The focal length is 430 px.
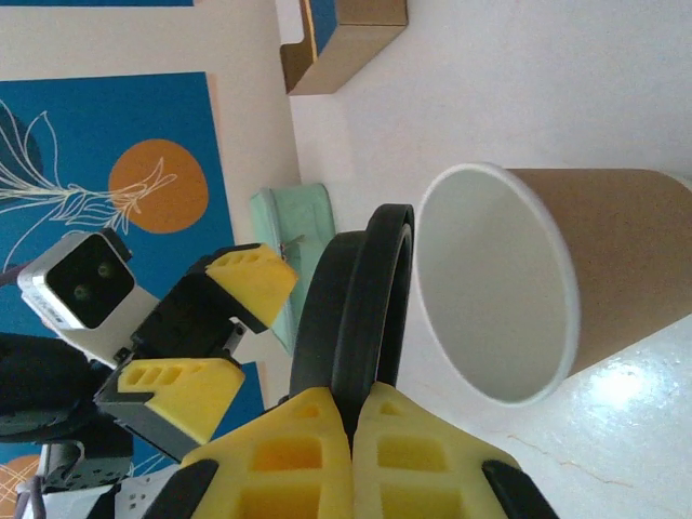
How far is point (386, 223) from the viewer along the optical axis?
0.106m

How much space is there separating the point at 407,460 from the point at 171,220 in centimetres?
75.3

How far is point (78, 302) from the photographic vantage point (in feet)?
0.725

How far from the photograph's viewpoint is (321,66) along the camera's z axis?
39.6 centimetres

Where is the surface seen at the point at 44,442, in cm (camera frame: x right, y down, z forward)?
(-21.2, 13.0, 29.8)

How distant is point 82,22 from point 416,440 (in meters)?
0.846

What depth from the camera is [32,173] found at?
2.214 feet

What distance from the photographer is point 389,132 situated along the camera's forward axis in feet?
1.303

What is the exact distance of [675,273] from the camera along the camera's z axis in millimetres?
138

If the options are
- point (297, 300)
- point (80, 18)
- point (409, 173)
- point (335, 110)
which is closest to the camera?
point (409, 173)

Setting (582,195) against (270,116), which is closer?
(582,195)

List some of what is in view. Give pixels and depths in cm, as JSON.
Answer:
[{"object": "lid", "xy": [362, 308], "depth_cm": 9.1}, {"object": "cup", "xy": [606, 270], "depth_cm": 12.0}]

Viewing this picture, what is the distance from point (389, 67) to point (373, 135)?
0.241 feet

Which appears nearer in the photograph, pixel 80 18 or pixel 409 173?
pixel 409 173

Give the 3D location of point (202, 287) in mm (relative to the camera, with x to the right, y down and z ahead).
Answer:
(-93, 18, 280)

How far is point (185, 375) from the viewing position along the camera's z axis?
194mm

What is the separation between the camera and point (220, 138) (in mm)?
759

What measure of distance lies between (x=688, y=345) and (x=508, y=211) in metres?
0.091
